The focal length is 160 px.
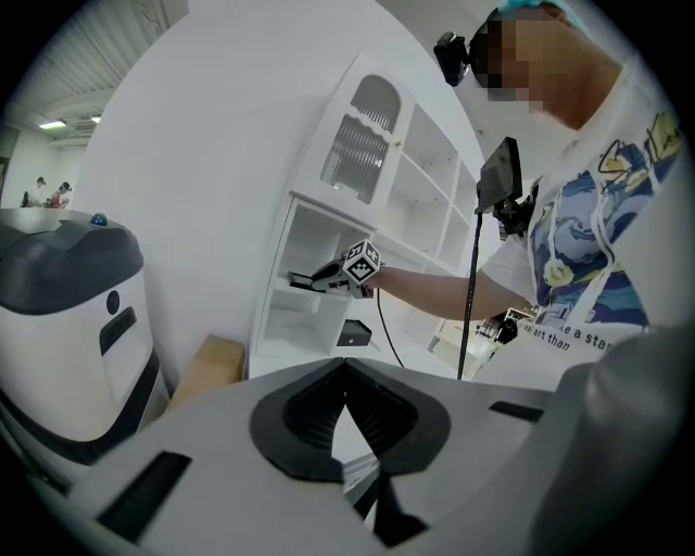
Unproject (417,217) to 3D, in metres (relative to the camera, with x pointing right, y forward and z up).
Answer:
(0.380, 0.798, 0.321)

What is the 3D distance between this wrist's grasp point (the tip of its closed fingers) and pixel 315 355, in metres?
0.53

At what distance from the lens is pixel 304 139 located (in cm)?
53.9

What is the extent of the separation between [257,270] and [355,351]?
546 millimetres

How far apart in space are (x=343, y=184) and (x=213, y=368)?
28.25 inches

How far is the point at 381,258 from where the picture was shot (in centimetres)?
88.0

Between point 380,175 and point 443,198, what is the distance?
1.300 feet

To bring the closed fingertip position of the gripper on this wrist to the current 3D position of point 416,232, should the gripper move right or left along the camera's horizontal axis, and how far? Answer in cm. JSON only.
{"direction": "right", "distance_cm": 35.8}

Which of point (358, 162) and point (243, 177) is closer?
point (358, 162)

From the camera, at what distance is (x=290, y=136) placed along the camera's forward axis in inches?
20.68

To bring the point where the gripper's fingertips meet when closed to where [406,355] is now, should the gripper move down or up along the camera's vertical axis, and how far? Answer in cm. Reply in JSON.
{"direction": "down", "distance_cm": 36.4}

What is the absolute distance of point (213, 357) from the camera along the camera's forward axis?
0.45 metres

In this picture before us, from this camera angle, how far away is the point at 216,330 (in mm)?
596

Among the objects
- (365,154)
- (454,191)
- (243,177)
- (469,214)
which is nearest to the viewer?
(365,154)

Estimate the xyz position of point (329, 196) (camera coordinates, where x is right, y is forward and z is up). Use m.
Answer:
(-0.044, 0.421, 0.226)

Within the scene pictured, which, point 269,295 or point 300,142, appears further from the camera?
point 300,142

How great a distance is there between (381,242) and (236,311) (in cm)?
69.6

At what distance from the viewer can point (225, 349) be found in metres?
0.53

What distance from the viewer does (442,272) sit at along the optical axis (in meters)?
0.88

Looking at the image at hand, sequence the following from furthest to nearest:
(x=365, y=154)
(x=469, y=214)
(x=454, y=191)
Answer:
1. (x=469, y=214)
2. (x=454, y=191)
3. (x=365, y=154)

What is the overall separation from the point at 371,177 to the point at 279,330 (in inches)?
25.88

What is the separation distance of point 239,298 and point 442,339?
1547 mm

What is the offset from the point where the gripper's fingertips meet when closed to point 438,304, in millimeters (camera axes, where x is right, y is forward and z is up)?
(183, 201, -1)

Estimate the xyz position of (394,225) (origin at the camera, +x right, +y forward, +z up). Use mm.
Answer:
(258, 822, 280)

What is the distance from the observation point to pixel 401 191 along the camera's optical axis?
743 mm

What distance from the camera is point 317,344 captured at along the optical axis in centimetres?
63.5
